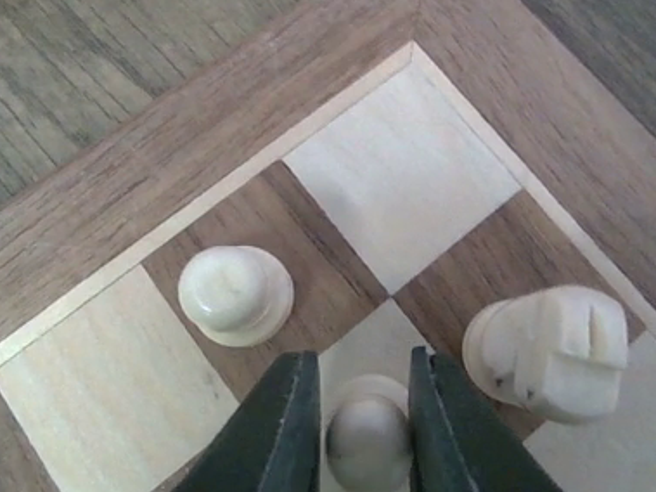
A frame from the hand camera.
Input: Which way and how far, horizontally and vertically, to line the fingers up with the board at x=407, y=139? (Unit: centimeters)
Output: right 0.8cm, up 2.2cm
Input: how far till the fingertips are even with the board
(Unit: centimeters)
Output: 3.9cm
